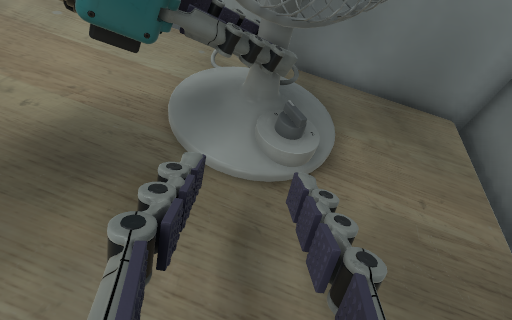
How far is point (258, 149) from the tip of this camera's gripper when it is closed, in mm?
128

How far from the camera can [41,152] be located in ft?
0.800

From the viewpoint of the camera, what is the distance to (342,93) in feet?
1.428

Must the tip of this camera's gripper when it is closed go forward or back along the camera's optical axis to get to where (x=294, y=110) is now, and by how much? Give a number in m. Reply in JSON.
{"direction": "forward", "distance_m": 0.113}

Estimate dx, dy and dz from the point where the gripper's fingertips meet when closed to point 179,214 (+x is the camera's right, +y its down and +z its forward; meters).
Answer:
(-0.025, 0.002, -0.046)

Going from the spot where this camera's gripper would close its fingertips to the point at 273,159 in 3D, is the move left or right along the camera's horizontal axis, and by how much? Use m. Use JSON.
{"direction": "right", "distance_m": 0.023}

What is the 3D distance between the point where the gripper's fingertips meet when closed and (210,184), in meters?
0.117

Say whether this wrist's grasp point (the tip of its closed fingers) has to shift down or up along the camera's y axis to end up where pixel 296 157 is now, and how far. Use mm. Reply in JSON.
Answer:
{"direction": "up", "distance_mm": 21}

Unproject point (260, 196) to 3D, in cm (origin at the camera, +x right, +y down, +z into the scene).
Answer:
(0.4, 3.6, 26.0)

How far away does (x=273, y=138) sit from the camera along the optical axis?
26.7 centimetres

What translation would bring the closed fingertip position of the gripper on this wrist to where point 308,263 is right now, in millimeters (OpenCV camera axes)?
(28, 28, -31)

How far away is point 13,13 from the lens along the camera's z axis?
39.6 cm

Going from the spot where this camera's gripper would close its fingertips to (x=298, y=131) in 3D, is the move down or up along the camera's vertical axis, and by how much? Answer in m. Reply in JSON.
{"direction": "up", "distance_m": 0.047}

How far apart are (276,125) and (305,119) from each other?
32 mm

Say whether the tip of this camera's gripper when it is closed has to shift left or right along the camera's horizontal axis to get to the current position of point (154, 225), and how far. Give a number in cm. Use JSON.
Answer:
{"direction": "left", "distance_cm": 2.9}

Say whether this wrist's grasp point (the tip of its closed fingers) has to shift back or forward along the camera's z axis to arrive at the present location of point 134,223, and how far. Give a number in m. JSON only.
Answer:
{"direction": "back", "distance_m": 0.063}

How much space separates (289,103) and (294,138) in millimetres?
36

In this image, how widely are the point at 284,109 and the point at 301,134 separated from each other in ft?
0.102

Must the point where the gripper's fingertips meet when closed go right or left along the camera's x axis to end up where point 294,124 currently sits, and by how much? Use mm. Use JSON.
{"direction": "right", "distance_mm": 43}

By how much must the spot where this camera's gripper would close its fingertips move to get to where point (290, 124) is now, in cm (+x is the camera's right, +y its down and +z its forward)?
(3.9, -5.4, 11.4)
